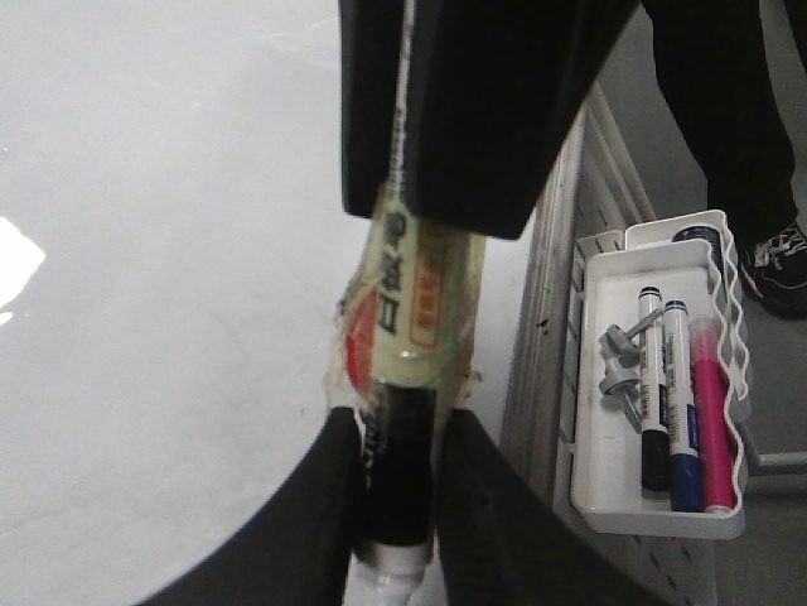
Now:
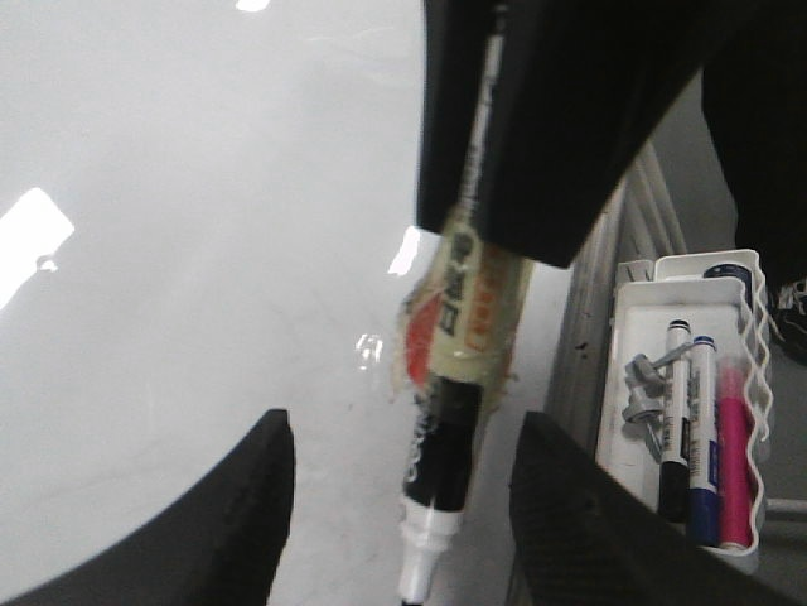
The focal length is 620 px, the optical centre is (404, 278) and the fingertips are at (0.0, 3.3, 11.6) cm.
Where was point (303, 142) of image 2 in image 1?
[240, 138]
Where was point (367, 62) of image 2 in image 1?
[318, 52]
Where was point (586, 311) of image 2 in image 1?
[546, 286]
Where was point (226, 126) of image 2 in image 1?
[156, 130]
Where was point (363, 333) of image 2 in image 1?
[314, 333]
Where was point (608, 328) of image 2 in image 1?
[568, 302]
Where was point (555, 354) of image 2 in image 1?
[516, 335]
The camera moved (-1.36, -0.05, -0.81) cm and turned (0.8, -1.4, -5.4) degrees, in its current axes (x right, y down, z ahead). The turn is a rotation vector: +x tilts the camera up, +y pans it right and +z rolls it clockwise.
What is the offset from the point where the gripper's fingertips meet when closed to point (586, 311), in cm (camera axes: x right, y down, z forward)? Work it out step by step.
In image 1: (546, 286)
Lens distortion: small
Corrected for the turn = (546, 286) rotated by (-0.8, 1.4, 5.4) degrees = (560, 309)
Parallax in x = 560 - 586 = -26 px
Pixels from centre = 560 - 404 = 156 px
Depth = (focal length * move right - pixels from centre * move ahead) / parallax = (620 * (-1.36) - 156 * (-0.81)) / (-26) = (-843.2 - (-126.36)) / (-26) = -716.84 / (-26) = 27.6 cm
Right of the camera = (x - centre x) * depth / focal length = (586 - 404) * 27.6 / 620 = 8.1 cm
Down from the camera = (y - centre y) * depth / focal length = (311 - 278) * 27.6 / 620 = 1.5 cm
Offset = (right, down, depth) - fingertips = (8.1, 1.5, 27.6) - (0.0, 3.3, 11.6) = (8.1, -1.8, 16.0) cm
Between the fingers? no
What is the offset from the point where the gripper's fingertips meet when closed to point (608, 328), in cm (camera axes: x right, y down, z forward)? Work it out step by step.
In image 1: (568, 302)
Lens distortion: small
Corrected for the turn = (568, 302) rotated by (-0.8, 1.4, 5.4) degrees = (581, 327)
Parallax in x = 581 - 608 = -27 px
Pixels from centre = 581 - 404 = 177 px
Depth = (focal length * move right - pixels from centre * move ahead) / parallax = (620 * (-1.36) - 177 * (-0.81)) / (-27) = (-843.2 - (-143.37)) / (-27) = -699.83 / (-27) = 25.9 cm
Right of the camera = (x - centre x) * depth / focal length = (608 - 404) * 25.9 / 620 = 8.5 cm
Down from the camera = (y - centre y) * depth / focal length = (328 - 278) * 25.9 / 620 = 2.1 cm
Offset = (right, down, depth) - fingertips = (8.5, 2.1, 25.9) - (0.0, 3.3, 11.6) = (8.5, -1.2, 14.3) cm
Between the fingers? no
